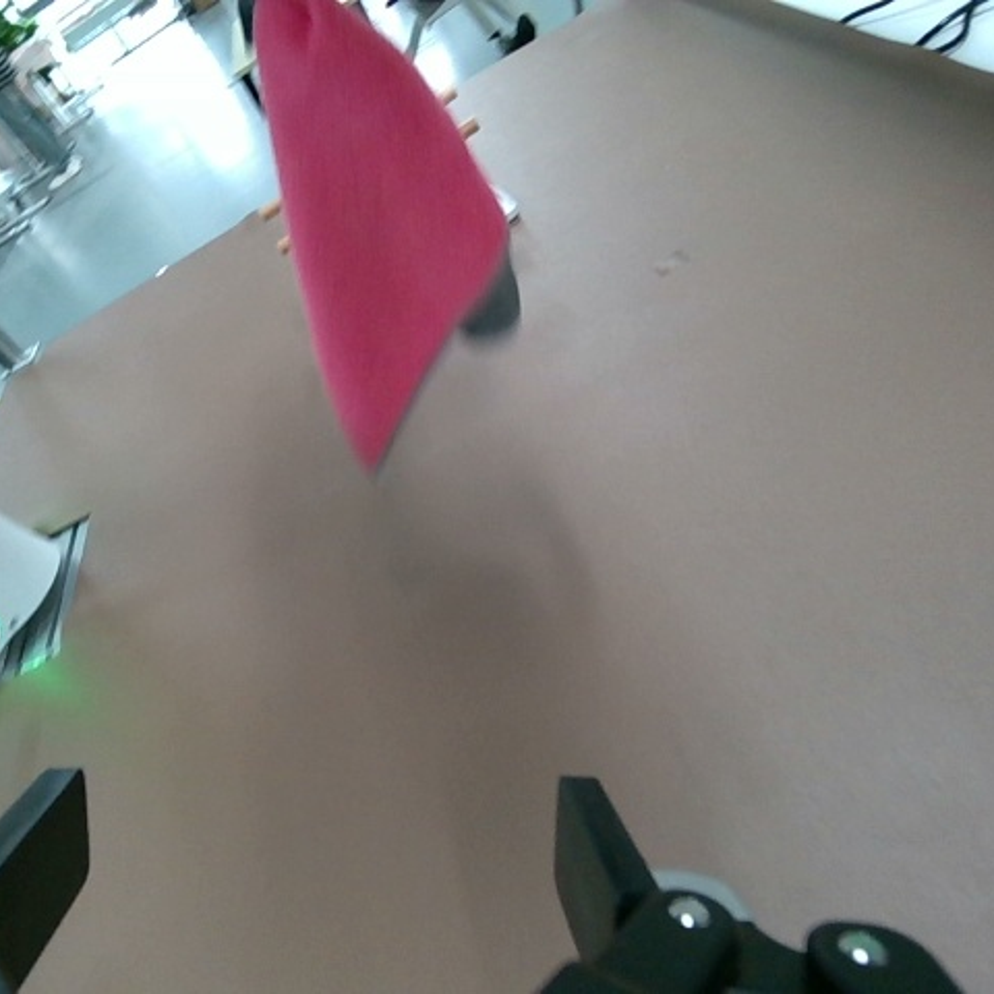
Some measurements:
left or right to line up w/ the fabric at column 392, row 216? Answer in a sentence.
=> With the gripper as reference, the fabric at column 392, row 216 sits to the right.
How far ahead along the tool axis is the fabric at column 392, row 216 from the TCP? Answer in a sentence.
=> Projected onto the approach axis, the distance from the fingertips to the fabric at column 392, row 216 comes to 253 mm.
Determine the vertical component, in the gripper camera image, of the fabric at column 392, row 216's offset from the gripper's pointing line. Answer in a sentence.
=> To bring the jaws onto the fabric at column 392, row 216 vertically in the wrist view, the gripper should travel 172 mm up.
